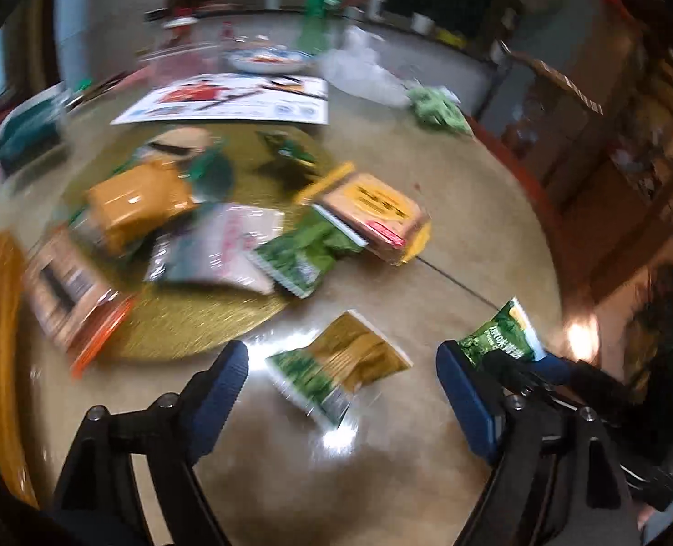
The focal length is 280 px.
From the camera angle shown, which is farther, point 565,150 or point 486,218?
point 565,150

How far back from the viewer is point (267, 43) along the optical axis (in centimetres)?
50.0

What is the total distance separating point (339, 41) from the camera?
507mm

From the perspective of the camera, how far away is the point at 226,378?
9.5cm

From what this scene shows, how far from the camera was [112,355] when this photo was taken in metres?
0.131

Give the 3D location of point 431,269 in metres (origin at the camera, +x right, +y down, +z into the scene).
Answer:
(0.084, -0.003, 0.241)

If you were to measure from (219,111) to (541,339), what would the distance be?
1.496 feet

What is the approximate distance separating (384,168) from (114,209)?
283 millimetres

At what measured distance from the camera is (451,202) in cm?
30.6

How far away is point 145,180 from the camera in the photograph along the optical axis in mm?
150

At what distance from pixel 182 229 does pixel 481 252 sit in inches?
10.85

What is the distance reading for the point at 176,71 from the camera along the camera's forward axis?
0.349 meters

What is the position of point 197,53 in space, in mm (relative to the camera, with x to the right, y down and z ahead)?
(-255, -396, 344)

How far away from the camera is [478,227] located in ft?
0.958

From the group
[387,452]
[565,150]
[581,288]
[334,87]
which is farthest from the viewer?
[565,150]

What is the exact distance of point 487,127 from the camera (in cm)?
87.8

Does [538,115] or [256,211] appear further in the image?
[538,115]

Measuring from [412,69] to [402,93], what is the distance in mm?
277

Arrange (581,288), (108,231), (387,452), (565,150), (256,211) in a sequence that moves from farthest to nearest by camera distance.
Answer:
(565,150) → (581,288) → (256,211) → (387,452) → (108,231)

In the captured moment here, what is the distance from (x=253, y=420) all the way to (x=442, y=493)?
136 millimetres

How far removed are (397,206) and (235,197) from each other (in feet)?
0.438

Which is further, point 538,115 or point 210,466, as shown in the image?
point 538,115

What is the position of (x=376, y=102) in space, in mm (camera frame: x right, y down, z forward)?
(70, -305, 432)
